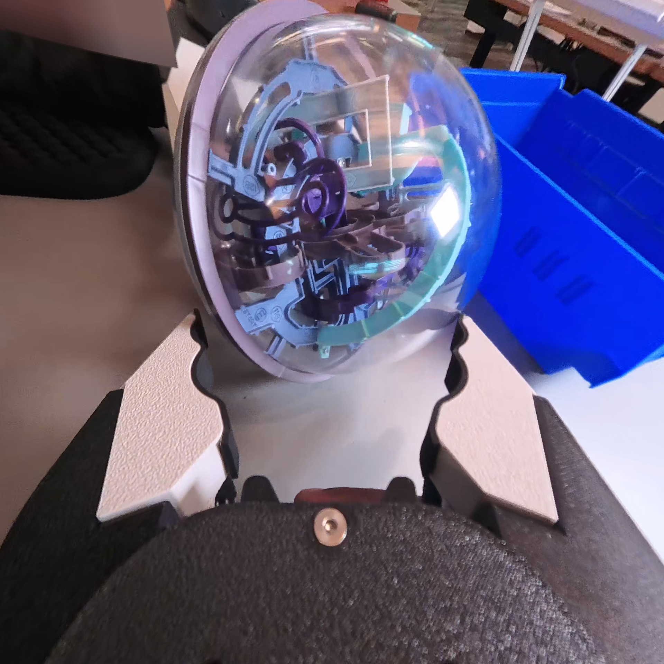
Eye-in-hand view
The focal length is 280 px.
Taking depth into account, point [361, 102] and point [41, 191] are 28.7 centimetres apart.
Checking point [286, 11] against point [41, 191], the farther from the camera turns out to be point [41, 191].
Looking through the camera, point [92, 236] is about 22.4 centimetres away.
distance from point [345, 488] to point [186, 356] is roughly 12.0 centimetres
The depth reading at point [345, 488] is 16.1 centimetres.
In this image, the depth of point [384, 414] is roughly 18.8 centimetres.
